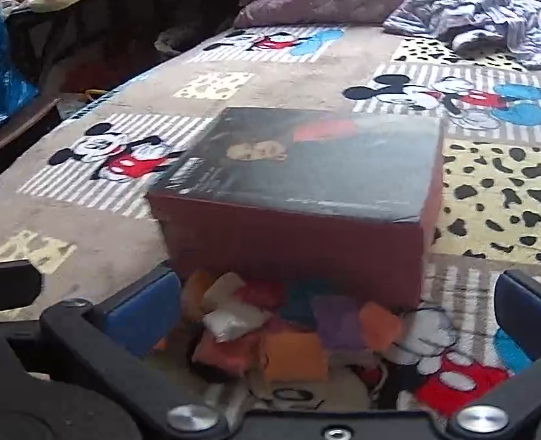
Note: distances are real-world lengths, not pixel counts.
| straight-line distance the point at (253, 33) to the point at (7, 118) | 794 mm |
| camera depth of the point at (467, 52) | 1000 mm |
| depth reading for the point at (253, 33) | 1306 mm |
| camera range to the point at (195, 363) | 452 mm |
